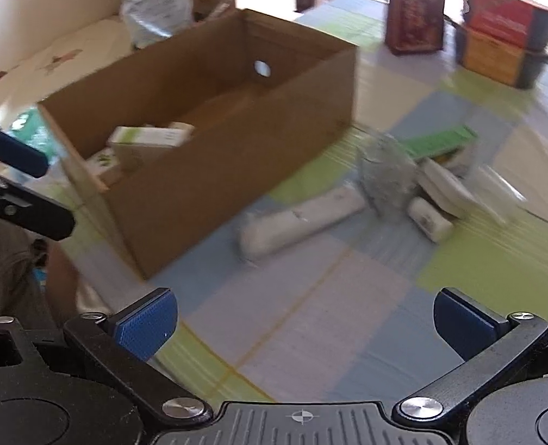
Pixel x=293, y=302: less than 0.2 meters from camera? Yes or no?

No

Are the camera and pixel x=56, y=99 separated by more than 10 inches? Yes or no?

Yes

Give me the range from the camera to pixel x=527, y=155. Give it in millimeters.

Around 489 millimeters

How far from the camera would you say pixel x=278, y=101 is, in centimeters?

Around 39.5 centimeters

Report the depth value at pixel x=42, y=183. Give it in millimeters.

Around 509 millimeters

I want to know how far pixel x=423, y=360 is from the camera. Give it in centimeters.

Around 33.2 centimeters

